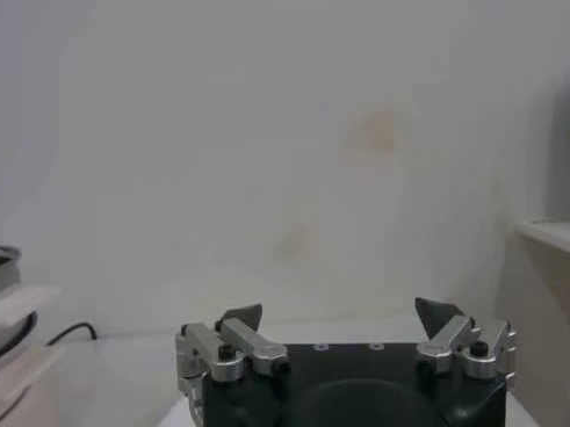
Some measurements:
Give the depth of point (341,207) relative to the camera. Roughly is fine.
Looks like 65 centimetres.
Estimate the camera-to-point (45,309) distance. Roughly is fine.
69 centimetres or so.
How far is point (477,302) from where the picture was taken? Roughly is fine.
The depth is 67 centimetres.
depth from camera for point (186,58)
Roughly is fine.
61 centimetres or so.
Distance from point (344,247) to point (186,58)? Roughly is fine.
Around 39 centimetres.
